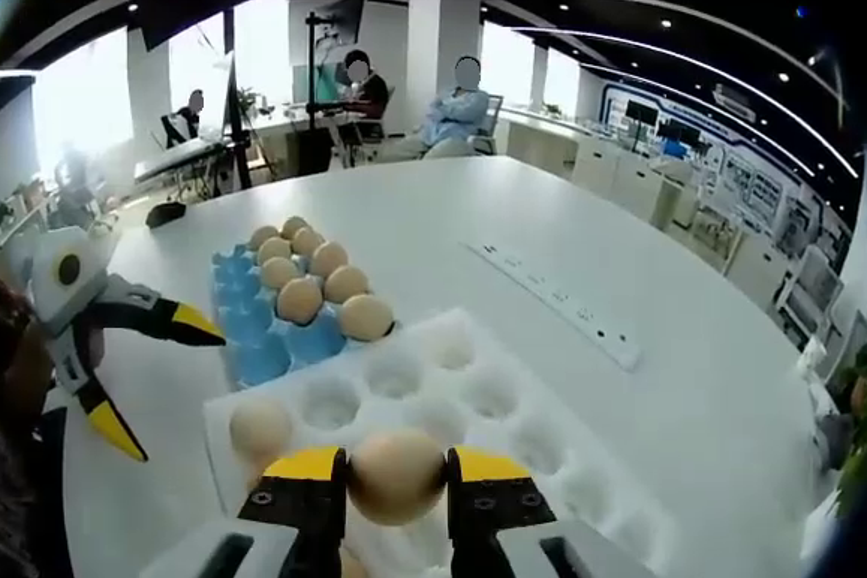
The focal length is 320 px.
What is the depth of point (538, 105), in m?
5.03
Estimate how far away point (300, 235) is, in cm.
35.7
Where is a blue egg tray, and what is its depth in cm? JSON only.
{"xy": [268, 346], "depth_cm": 25.3}
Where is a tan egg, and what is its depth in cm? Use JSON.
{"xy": [298, 298], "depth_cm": 27.1}
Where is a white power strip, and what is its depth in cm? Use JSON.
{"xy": [611, 339], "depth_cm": 30.9}
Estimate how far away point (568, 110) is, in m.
5.23
